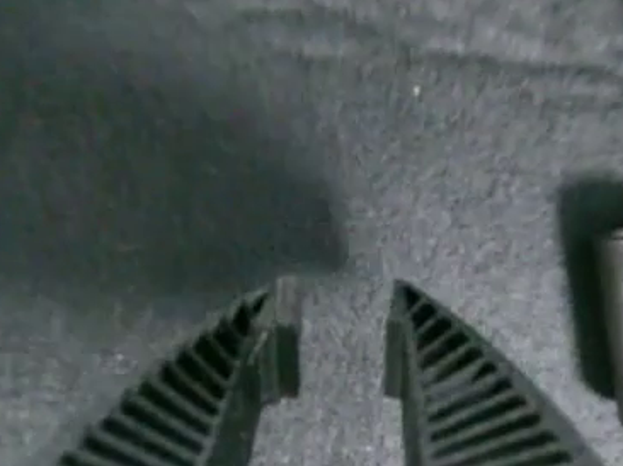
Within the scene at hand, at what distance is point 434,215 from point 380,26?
0.035 m

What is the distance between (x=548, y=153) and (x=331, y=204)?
0.040 m

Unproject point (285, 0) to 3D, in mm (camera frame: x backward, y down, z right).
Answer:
(-133, -40, -5)

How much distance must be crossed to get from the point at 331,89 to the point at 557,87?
0.040 m

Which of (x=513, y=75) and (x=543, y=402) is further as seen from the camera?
(x=513, y=75)

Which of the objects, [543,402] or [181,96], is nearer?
[543,402]

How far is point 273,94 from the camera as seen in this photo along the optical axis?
135mm

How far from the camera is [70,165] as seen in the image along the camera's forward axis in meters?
0.137

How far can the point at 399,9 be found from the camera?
13.3 cm

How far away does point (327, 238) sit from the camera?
0.453 feet

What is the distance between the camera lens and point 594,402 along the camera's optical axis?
0.466 ft

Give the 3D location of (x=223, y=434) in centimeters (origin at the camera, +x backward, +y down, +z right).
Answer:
(-10.0, 2.5, -1.1)

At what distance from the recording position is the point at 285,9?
13.3 cm

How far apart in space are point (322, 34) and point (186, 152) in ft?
0.103

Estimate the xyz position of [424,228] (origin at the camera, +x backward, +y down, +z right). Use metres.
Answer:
(-0.138, -0.001, 0.020)

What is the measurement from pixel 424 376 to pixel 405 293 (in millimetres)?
20

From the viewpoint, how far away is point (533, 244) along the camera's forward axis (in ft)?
0.453

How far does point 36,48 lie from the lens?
0.135 meters

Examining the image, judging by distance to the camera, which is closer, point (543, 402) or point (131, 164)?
point (543, 402)

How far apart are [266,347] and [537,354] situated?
0.178 ft

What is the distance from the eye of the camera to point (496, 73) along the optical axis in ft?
0.440
